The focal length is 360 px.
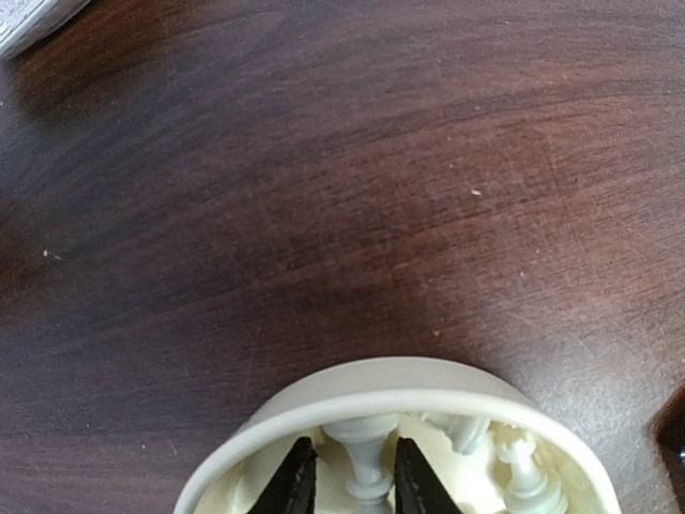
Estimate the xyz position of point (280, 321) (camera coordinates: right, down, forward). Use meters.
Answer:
(-0.022, 0.017, 0.108)

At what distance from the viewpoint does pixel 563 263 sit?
0.337 ft

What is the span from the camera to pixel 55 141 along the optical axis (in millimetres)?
118

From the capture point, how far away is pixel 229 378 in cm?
10.9

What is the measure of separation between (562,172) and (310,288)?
91mm

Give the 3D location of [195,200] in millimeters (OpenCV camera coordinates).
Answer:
(-53, -22, 111)

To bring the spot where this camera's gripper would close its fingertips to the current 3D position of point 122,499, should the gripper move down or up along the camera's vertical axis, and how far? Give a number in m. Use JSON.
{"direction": "down", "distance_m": 0.047}

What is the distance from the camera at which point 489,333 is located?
0.341 ft

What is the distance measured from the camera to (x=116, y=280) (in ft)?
0.371

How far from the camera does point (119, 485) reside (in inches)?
4.40

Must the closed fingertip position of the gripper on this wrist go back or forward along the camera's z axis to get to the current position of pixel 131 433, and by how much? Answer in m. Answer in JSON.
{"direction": "forward", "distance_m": 0.019}

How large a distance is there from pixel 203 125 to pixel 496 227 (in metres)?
0.103

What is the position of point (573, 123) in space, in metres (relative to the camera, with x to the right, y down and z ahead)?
(0.077, -0.050, 0.103)

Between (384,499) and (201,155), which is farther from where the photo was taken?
(201,155)

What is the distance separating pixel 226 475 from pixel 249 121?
4.27 inches

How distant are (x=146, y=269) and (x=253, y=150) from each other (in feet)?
0.183

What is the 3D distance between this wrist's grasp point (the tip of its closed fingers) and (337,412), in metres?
0.033

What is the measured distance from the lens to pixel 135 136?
114 mm

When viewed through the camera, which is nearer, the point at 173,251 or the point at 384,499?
the point at 384,499

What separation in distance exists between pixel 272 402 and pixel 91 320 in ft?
0.272

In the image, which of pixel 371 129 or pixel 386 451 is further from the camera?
pixel 371 129

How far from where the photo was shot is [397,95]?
0.107m

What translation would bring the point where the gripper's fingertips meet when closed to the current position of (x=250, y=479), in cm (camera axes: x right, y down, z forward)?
(-3.3, 1.4, 0.4)

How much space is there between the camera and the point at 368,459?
0.081 m
